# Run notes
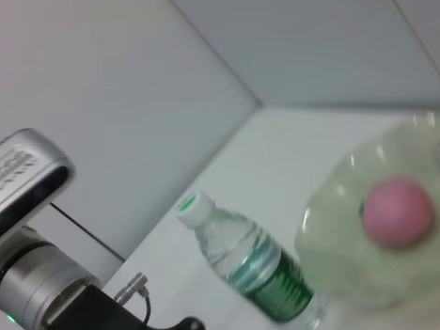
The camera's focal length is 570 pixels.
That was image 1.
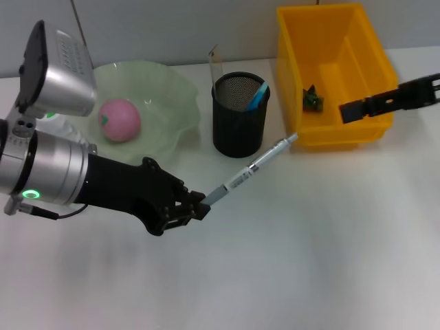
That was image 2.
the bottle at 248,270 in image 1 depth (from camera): 494 mm
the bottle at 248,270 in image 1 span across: 58 mm
